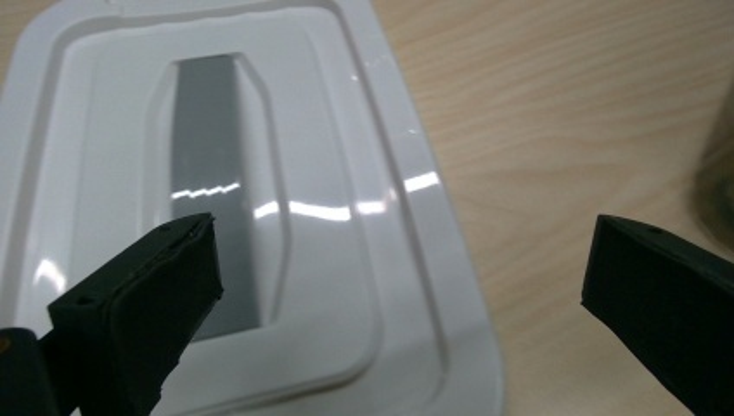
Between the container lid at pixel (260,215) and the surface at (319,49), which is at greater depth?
The surface at (319,49).
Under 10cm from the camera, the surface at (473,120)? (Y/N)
N.
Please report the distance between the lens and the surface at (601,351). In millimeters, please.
133mm.
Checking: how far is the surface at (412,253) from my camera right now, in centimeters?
14.5cm.
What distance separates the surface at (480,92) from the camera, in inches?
7.2in.
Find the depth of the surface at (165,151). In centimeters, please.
15.9cm.
